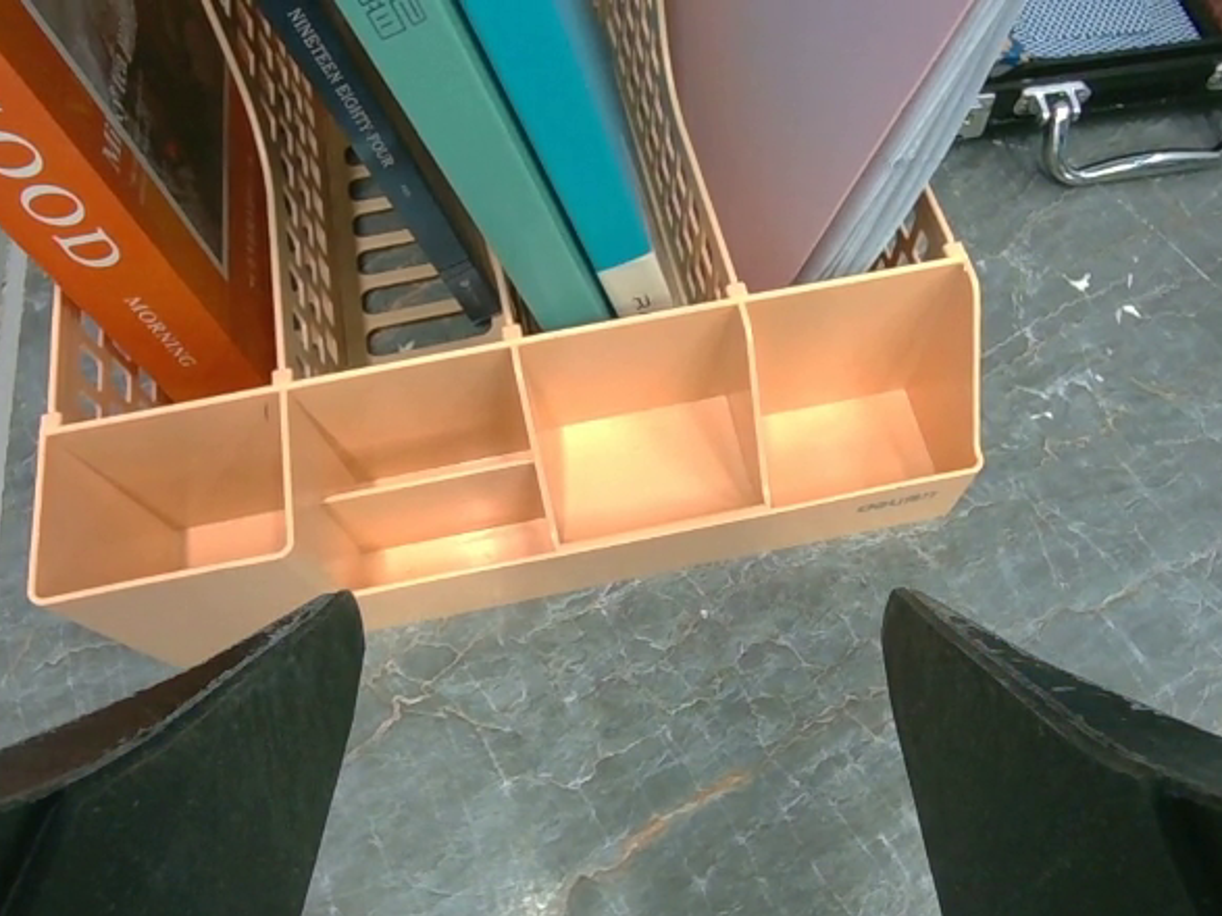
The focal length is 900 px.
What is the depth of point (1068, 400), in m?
0.39
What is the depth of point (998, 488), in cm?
37.8
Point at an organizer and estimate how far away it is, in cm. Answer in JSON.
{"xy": [504, 467], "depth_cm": 33.0}
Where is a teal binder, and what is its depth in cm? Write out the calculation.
Pixel: (479, 161)
Edge pixels: (445, 176), (519, 129)
Span in the image = sqrt((519 - 445)**2 + (176 - 129)**2) = 88 px
Physical span ~ 2.4 cm
Distance = focal length * physical span / span in the image = 900 * 2.4 / 88 = 24.5 cm
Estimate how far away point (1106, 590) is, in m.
0.36
